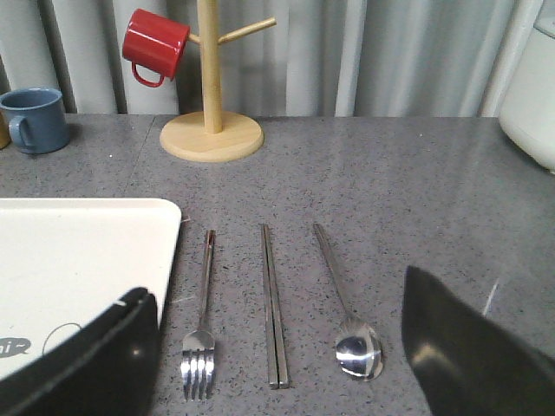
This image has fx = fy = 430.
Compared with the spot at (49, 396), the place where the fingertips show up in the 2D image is higher.
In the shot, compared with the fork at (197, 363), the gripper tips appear higher.
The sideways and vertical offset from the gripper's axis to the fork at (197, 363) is 6.1 centimetres to the left and 15.3 centimetres down.
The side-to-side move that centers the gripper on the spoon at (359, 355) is 6.0 centimetres to the right.
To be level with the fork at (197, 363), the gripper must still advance 15.4 centimetres.
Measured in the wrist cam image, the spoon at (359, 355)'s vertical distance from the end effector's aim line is 15.7 centimetres down.
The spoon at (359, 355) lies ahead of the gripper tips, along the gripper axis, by 16.8 centimetres.
